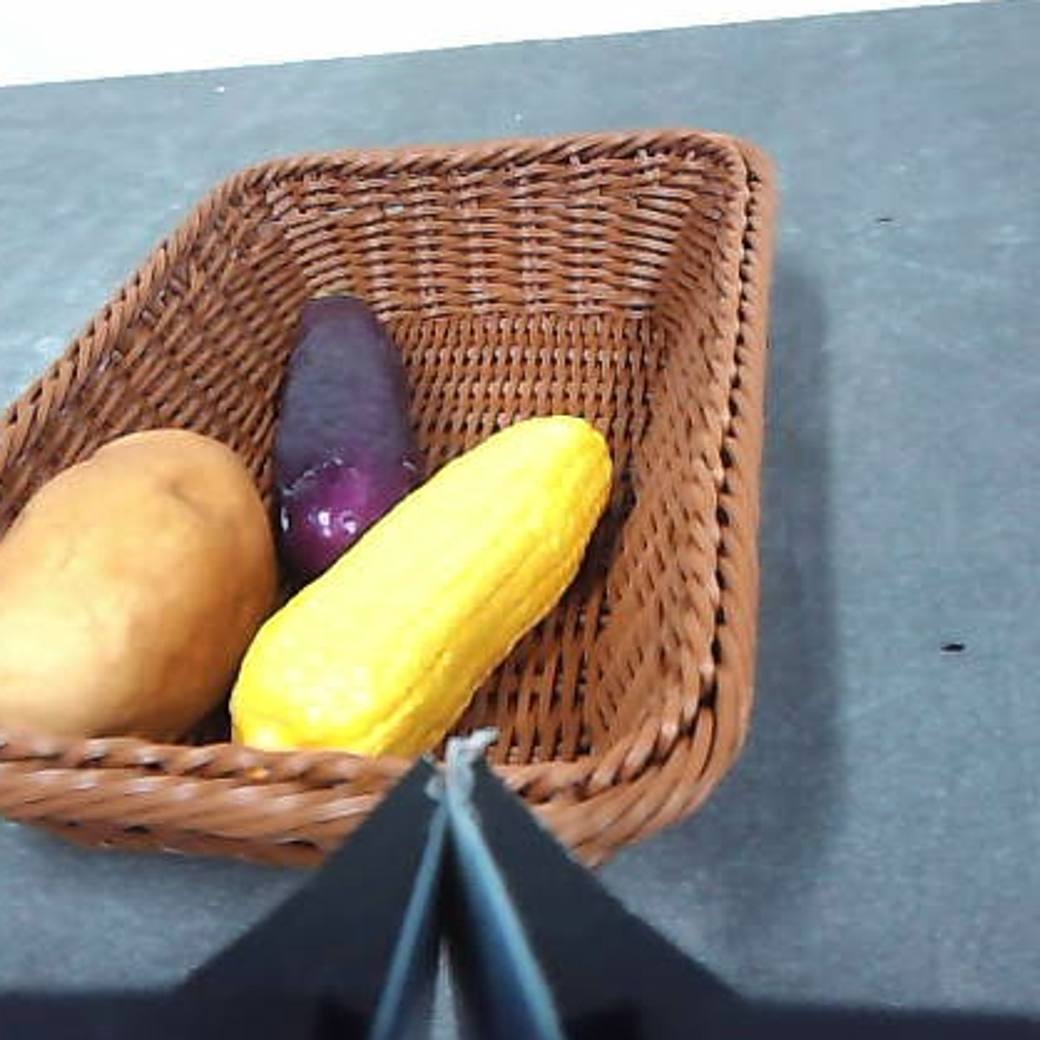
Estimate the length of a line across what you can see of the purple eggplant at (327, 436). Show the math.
Real span ≈ 3.6 cm
Opposite edges: (276, 440), (410, 431)
Span in pixels = √((410 − 276)² + (440 − 431)²) = 134 px
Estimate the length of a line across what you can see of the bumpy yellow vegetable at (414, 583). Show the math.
Real span ≈ 4.1 cm
Opposite edges: (369, 533), (491, 668)
Span in pixels = √((491 − 369)² + (668 − 533)²) = 182 px
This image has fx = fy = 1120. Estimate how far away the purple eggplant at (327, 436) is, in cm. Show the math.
Distance = focal length × real span ÷ span in pixels = 1120 × 3.6 ÷ 134 = 30.1 cm
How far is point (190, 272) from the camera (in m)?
0.367
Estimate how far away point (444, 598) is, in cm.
23.9
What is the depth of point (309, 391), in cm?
31.5
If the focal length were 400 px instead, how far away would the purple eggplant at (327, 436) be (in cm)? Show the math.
Distance = focal length × real span ÷ span in pixels = 400 × 3.6 ÷ 134 = 10.7 cm
